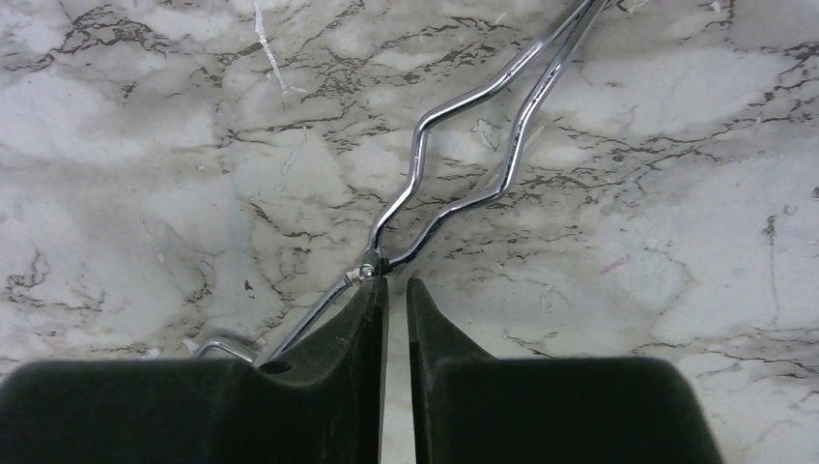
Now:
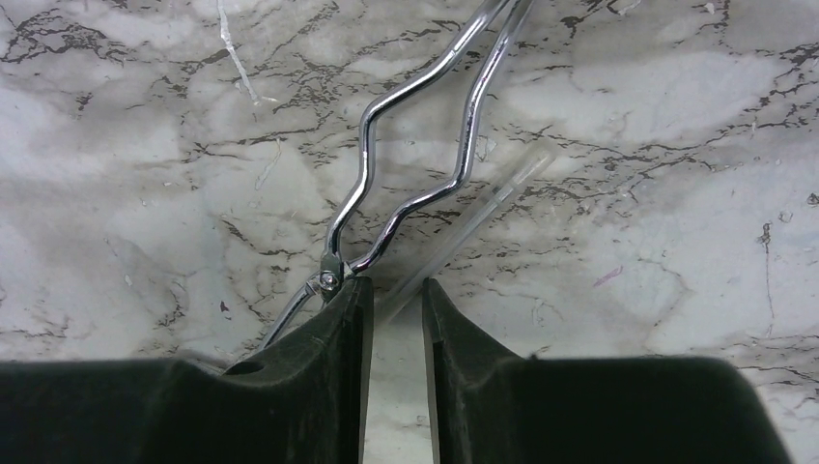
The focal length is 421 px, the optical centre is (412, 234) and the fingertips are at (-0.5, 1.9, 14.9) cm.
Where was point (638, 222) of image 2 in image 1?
[645, 212]
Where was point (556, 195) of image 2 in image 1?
[566, 184]
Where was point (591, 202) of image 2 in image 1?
[599, 192]
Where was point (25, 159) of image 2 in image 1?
[73, 143]
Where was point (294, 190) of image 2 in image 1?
[317, 175]
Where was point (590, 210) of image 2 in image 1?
[598, 199]
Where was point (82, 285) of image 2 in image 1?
[118, 262]
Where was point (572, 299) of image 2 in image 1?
[579, 286]
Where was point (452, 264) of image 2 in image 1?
[464, 249]
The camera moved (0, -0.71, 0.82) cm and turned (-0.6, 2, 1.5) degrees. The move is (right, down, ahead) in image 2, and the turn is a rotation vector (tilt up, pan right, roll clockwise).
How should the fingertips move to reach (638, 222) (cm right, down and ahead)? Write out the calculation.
Same point in image 1: (645, 212)
Lens distortion: small
With the camera's turn undone = (645, 212) rotated by (0.6, -2, -1.5) degrees = (626, 202)
Shift in y = 202 - 222 = -20 px
Pixels from centre = 202 - 234 = -32 px
Depth = (focal length * move down - pixels from centre * move ahead) / shift = (421 * (-0.71) - (-32) * 0.82) / (-20) = (-298.91 - (-26.24)) / (-20) = -272.67 / (-20) = 13.6 cm
Right of the camera = (x - centre x) * depth / focal length = (638 - 412) * 13.6 / 421 = 7.3 cm
Down from the camera = (y - centre y) * depth / focal length = (222 - 234) * 13.6 / 421 = -0.4 cm
Offset = (right, down, depth) - fingertips = (7.3, -0.4, 13.6) - (-0.5, 1.9, 14.9) = (7.8, -2.3, -1.3) cm
Between the fingers? no
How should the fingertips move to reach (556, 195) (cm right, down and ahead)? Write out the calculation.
Same point in image 1: (566, 184)
Lens distortion: small
With the camera's turn undone = (566, 184) rotated by (0.6, -2, -1.5) degrees = (548, 176)
Shift in y = 176 - 195 = -19 px
Pixels from centre = 176 - 234 = -58 px
Depth = (focal length * move down - pixels from centre * move ahead) / shift = (421 * (-0.71) - (-58) * 0.82) / (-19) = (-298.91 - (-47.56)) / (-19) = -251.35 / (-19) = 13.2 cm
Right of the camera = (x - centre x) * depth / focal length = (556 - 412) * 13.2 / 421 = 4.5 cm
Down from the camera = (y - centre y) * depth / focal length = (195 - 234) * 13.2 / 421 = -1.2 cm
Offset = (right, down, depth) - fingertips = (4.5, -1.2, 13.2) - (-0.5, 1.9, 14.9) = (5.0, -3.1, -1.7) cm
Between the fingers? no
